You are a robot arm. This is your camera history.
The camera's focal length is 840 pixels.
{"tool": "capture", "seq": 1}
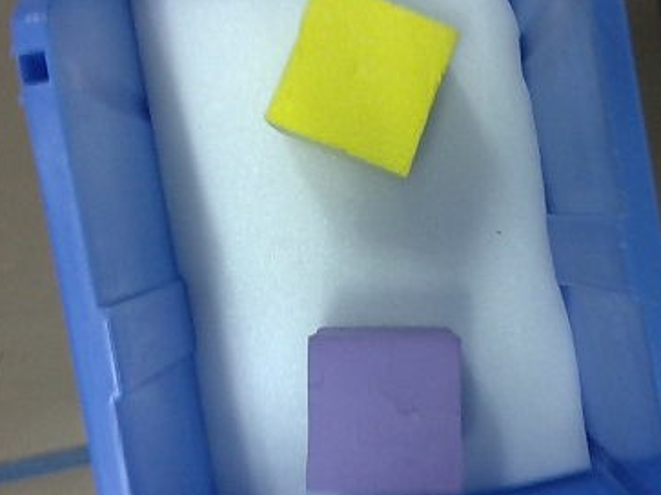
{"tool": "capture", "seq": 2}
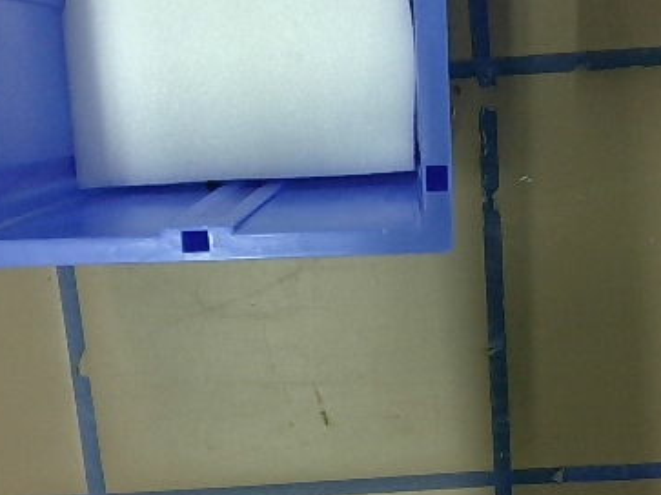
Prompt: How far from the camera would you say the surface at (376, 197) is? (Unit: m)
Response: 0.400 m

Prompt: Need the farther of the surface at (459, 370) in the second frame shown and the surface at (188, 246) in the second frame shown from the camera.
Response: the surface at (459, 370) in the second frame shown

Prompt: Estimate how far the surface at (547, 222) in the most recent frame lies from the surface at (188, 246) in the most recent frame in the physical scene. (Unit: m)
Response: 0.203 m

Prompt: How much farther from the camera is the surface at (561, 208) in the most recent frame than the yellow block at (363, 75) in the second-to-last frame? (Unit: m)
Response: 0.109 m

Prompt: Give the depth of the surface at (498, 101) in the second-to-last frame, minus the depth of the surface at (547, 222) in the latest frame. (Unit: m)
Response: -0.059 m

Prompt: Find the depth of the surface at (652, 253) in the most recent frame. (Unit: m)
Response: 0.442 m

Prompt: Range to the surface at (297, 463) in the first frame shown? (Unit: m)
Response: 0.392 m

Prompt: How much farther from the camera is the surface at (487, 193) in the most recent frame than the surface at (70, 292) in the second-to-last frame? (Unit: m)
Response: 0.149 m

